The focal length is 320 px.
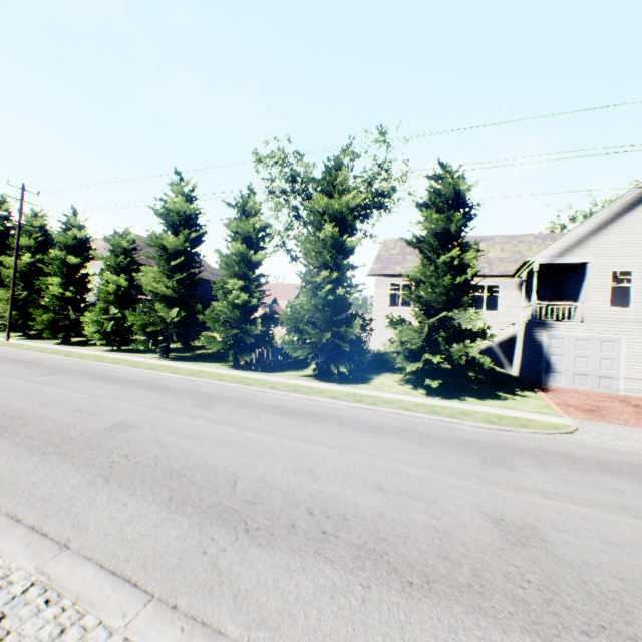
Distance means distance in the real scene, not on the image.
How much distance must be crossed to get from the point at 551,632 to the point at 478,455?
471cm

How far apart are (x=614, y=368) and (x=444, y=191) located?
496 inches

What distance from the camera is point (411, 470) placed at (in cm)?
627

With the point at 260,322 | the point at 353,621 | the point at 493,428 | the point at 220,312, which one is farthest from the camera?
the point at 260,322

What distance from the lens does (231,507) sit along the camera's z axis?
4.57 m

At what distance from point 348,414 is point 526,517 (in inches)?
229

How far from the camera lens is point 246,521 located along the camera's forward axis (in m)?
4.27

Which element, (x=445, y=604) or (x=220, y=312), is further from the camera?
(x=220, y=312)

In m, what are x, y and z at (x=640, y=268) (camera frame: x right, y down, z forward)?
(15.99, -2.64, 16.06)

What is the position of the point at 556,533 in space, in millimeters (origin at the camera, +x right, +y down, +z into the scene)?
(3341, 3013, 4559)

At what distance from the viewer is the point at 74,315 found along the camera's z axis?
24.7 meters

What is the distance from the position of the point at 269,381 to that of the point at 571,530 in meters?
11.7

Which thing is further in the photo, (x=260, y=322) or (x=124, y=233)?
(x=124, y=233)

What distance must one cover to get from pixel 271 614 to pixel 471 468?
5.16 m

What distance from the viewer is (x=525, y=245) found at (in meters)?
25.3

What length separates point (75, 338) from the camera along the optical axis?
91.2 ft

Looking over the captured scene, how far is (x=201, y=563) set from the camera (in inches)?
136

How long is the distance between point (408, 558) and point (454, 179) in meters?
14.6

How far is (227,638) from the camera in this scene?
2660mm

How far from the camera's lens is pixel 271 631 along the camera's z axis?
2.75 m

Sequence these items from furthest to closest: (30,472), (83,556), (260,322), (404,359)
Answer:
1. (260,322)
2. (404,359)
3. (30,472)
4. (83,556)

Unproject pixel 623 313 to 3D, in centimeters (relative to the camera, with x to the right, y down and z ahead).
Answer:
(1528, -38, 1622)
